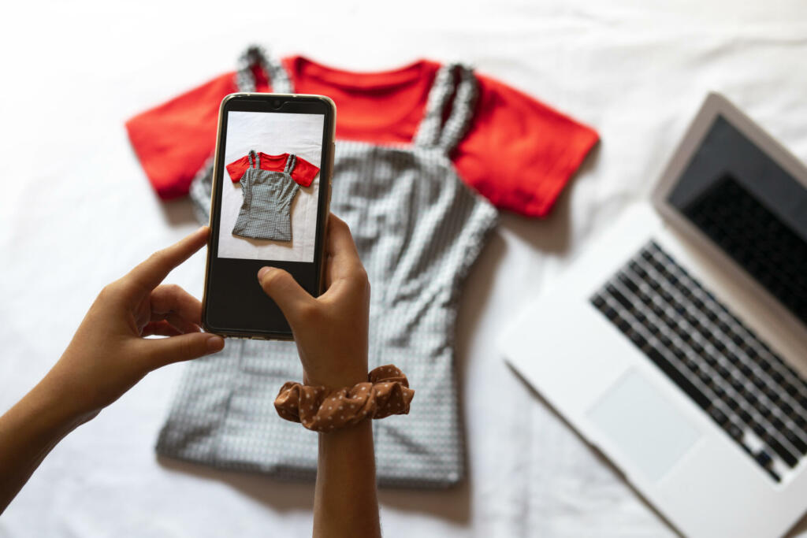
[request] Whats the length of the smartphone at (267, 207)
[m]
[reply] I'd put the smartphone at (267, 207) at 0.178 metres.
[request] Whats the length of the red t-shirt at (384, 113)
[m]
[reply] I'd put the red t-shirt at (384, 113) at 0.462 metres.
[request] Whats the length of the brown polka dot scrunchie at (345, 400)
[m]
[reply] I'd put the brown polka dot scrunchie at (345, 400) at 0.090 metres.
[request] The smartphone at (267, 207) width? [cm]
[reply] roughly 8.3 centimetres
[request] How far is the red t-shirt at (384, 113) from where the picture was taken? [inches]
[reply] 29.4 inches from the camera.
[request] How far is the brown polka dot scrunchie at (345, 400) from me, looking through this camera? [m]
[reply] It's about 0.483 metres away.
